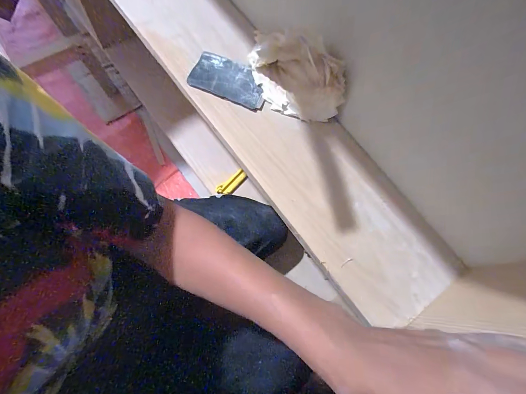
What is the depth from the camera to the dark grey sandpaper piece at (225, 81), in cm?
40.3
